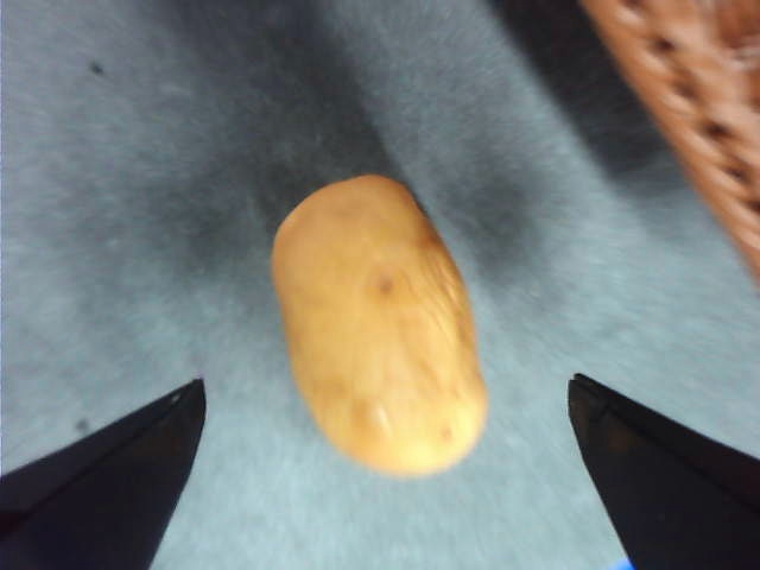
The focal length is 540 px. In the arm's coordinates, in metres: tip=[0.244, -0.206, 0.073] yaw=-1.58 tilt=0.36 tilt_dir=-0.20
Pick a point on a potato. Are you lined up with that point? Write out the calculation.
Potato: at (378, 323)
Where the gripper would land: (386, 387)
Error right in the picture ≈ -0.002 m
Error up in the picture ≈ 0.017 m
Picture right, in the arm's axes = (cos(yaw), sin(yaw)) = (cos(-1.58), sin(-1.58)) = (-0.009, -1.000)
Picture up, in the arm's axes = (-sin(yaw), cos(yaw)) = (1.000, -0.009)
Move = error right × picture right + error up × picture up = -0.002 × (-0.009, -1.000) + 0.017 × (1.000, -0.009) = (0.017, 0.002) m
New position = tip + move = (0.244, -0.206) + (0.017, 0.002) = (0.261, -0.204) m
Distance to move = √(0.017² + 0.002²) = 0.017 m
Lined up (within 0.02 m)? 0.017 < 0.02, so yes
